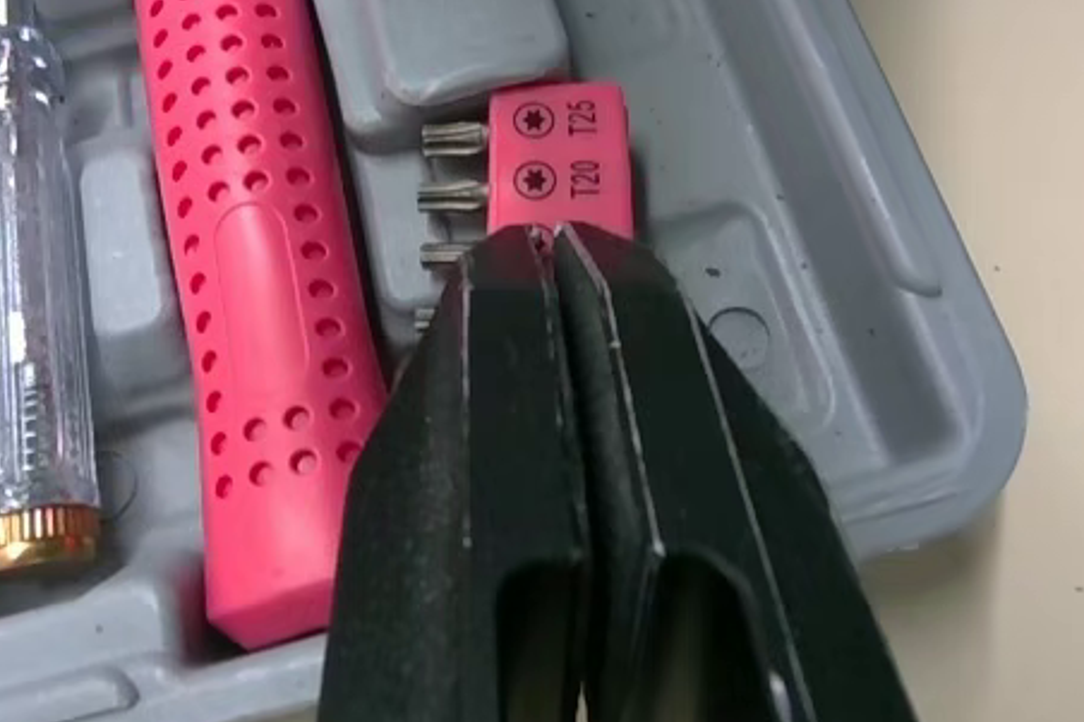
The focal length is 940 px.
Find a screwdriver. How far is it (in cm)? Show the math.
Position in the image: (253, 200)
Opposite edges: (159, 170), (335, 149)
Apparent size = sqrt((335 - 159)**2 + (170 - 149)**2) = 177 px
Actual size ~ 2.1 cm
Distance = focal length * actual size / apparent size = 940 * 2.1 / 177 = 11.2 cm
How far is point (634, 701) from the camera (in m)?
0.06
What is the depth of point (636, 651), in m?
0.06
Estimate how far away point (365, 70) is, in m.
0.12
